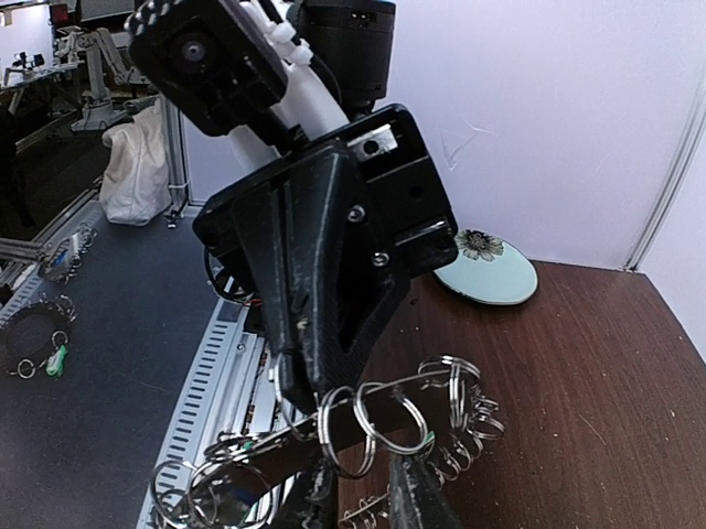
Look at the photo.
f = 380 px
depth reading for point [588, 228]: 706 millimeters
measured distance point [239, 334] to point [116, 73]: 1008 millimeters
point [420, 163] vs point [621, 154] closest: point [420, 163]
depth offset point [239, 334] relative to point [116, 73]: -439 millimeters
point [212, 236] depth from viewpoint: 147 millimeters
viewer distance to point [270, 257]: 109 millimeters
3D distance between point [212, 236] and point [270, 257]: 52 millimeters
